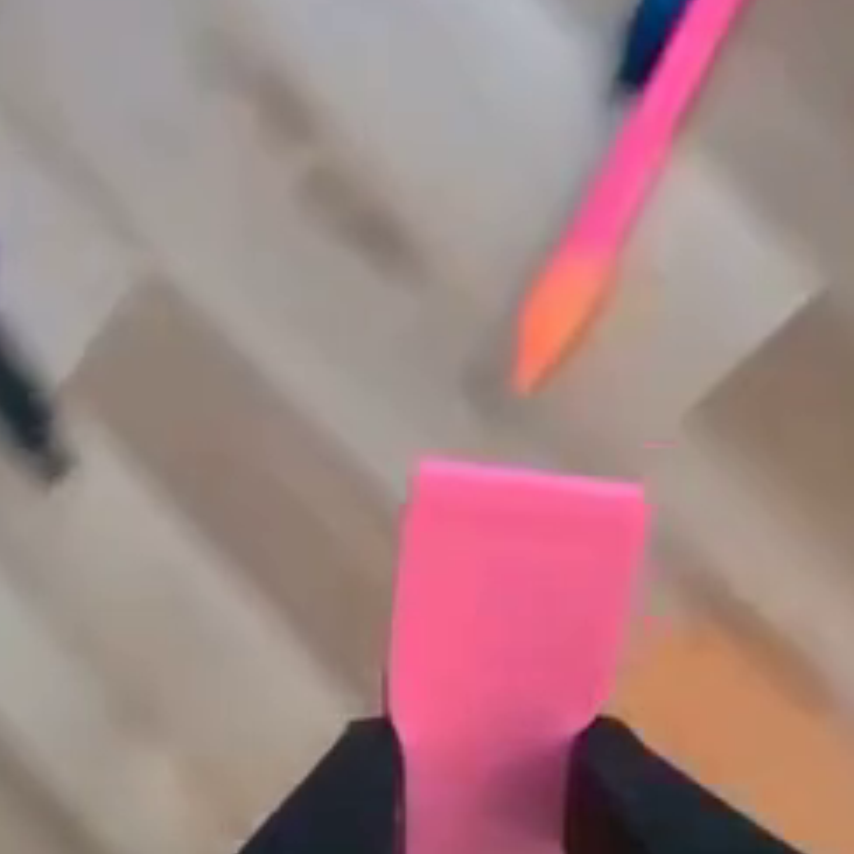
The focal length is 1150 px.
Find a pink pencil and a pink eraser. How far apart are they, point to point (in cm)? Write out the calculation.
Pink pencil: pixel (579, 274), depth: about 20.8 cm
Pink eraser: pixel (523, 540), depth: about 9.9 cm
Gap in the image plane: about 5.7 cm
Depth gap = 20.8 - 9.9 = 10.9 cm
Distance = sqrt(gap in the image plane^2 + depth gap^2) = sqrt(5.7^2 + 10.9^2) = 12.3 cm
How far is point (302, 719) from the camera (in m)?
0.267
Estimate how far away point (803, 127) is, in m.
0.192
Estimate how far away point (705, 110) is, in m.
0.197
